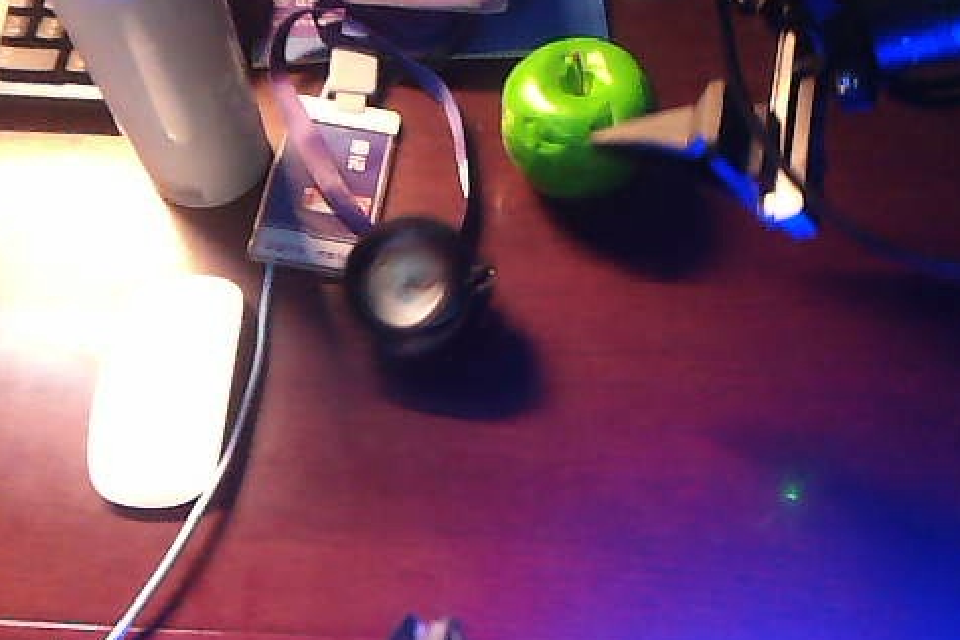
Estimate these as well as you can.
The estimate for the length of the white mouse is 4.4 inches.
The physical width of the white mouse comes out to 2.4 inches.
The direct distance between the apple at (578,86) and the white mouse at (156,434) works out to 10.1 inches.
